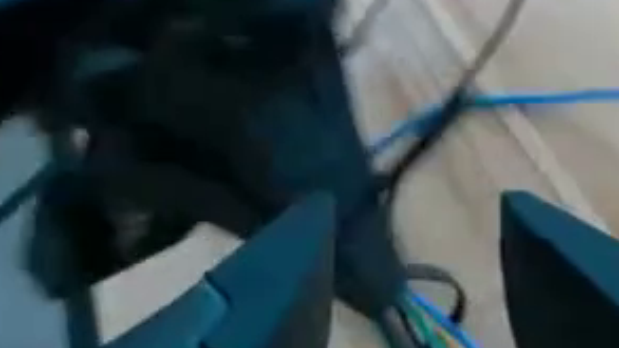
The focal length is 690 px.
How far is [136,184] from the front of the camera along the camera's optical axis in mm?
165

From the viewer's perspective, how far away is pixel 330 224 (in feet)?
0.306

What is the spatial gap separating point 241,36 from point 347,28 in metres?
0.128

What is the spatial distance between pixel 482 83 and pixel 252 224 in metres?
0.117

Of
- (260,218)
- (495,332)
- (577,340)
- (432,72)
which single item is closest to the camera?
(577,340)

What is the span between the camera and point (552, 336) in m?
0.084

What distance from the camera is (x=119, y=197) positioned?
169 millimetres

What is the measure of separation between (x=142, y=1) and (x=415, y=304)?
0.418 ft

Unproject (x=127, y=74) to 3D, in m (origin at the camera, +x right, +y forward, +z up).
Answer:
(-0.039, 0.152, 0.022)

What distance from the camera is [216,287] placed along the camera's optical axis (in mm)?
74

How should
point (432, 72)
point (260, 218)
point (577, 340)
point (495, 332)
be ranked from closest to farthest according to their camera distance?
1. point (577, 340)
2. point (260, 218)
3. point (495, 332)
4. point (432, 72)

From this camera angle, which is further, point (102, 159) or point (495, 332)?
point (495, 332)

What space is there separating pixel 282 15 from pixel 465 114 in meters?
0.094

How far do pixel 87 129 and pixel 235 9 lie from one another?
0.044 metres

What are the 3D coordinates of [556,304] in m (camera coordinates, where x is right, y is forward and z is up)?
(0.030, 0.082, -0.016)

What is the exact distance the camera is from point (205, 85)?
0.157 m

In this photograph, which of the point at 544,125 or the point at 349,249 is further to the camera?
the point at 544,125

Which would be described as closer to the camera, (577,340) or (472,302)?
(577,340)

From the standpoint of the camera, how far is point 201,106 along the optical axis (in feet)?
0.508

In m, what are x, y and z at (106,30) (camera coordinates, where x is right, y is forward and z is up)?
(-0.044, 0.153, 0.032)

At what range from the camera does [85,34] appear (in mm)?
153

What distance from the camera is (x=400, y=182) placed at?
0.243 m

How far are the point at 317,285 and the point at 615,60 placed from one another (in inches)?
6.53
